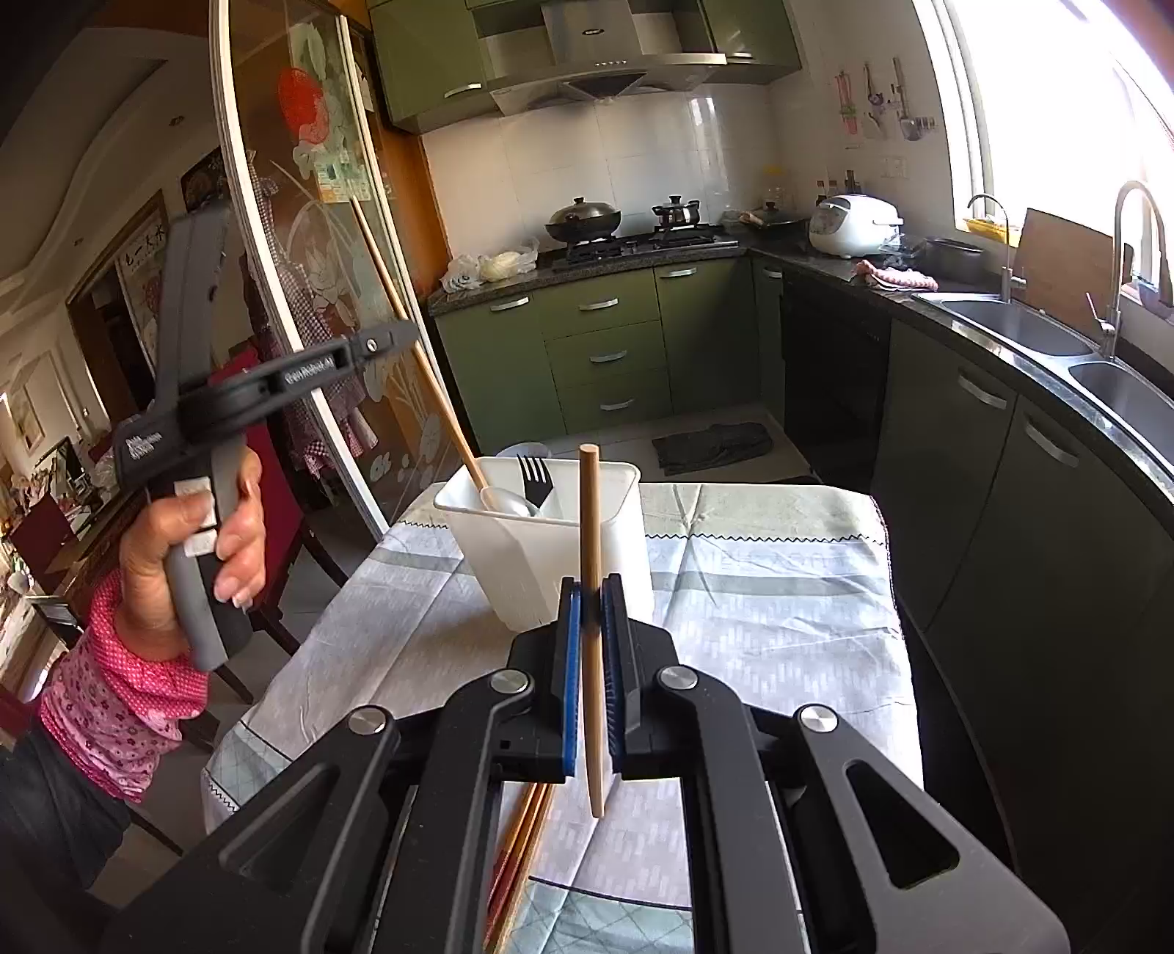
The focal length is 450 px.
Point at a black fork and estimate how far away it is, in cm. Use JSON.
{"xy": [536, 478], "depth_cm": 33.8}
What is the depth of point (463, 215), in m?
1.838
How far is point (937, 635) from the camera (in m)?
0.777
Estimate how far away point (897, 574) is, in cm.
97.1
